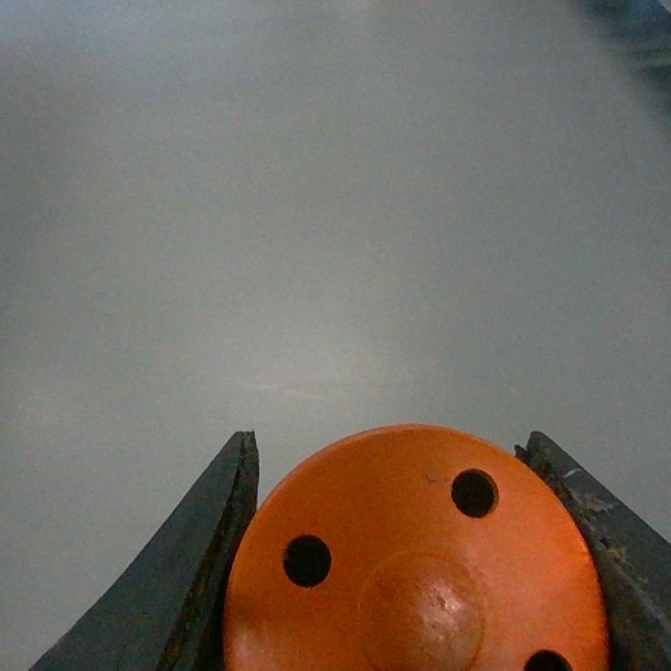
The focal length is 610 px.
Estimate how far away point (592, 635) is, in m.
0.075
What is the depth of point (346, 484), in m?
0.078
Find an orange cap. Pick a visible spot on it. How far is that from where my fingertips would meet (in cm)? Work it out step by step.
Where the fingertips would meet: pixel (380, 455), depth ~ 10.1 cm
Orange cap: pixel (417, 565), depth ~ 7.2 cm
Ahead = object depth - fingertip depth = 7.2 - 10.1 = -2.9 cm
Right of the fingertips ~ 0.2 cm
Down from the fingertips ~ 0.6 cm
Distance = sqrt(ahead**2 + right**2 + down**2) = sqrt((-2.9)**2 + 0.2**2 + 0.6**2) = 3.0 cm
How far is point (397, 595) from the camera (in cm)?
7.0
